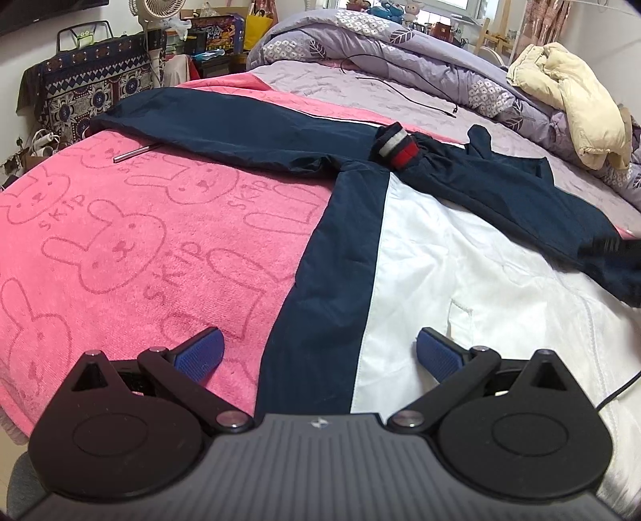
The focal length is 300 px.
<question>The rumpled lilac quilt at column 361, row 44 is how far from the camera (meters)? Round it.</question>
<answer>0.82 m.</answer>
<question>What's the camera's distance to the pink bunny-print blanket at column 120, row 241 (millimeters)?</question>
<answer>175 mm.</answer>
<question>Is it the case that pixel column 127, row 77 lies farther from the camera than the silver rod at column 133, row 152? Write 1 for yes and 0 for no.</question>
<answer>1</answer>
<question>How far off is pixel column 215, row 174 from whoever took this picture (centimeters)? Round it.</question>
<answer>26 cm.</answer>
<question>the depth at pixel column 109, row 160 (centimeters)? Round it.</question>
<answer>25 cm.</answer>
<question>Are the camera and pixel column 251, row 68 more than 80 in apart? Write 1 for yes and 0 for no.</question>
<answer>0</answer>
